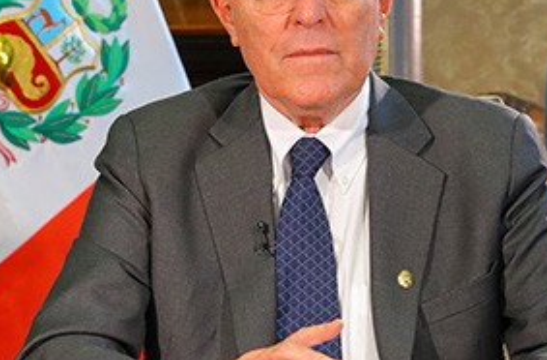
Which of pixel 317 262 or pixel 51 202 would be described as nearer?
pixel 317 262

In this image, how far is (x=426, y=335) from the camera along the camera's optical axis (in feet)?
8.02

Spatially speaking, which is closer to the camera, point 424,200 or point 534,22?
point 424,200

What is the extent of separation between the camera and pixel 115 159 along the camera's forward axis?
2547 millimetres

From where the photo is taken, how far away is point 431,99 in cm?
265

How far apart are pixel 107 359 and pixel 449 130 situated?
68 cm

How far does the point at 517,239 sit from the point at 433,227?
12 centimetres

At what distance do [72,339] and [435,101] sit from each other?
27.6 inches

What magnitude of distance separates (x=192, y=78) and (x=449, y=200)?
1.83 m

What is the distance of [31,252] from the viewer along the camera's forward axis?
11.4 feet

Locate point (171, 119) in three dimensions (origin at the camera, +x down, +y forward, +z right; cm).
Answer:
(-9, 261, -15)

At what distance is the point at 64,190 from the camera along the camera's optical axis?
3.51 metres

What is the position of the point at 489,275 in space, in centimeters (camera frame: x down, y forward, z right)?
(14, 247, 31)

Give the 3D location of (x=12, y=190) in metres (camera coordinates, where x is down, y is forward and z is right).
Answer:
(0.02, 3.48, -0.52)

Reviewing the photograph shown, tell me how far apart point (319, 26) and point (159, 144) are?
300 millimetres

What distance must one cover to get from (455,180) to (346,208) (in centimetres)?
16

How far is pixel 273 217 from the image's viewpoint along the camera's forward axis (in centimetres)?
248

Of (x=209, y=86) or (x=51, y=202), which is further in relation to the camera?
(x=51, y=202)

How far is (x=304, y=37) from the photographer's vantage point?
2481 mm

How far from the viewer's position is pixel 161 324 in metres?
2.47

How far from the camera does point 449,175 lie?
2527 mm
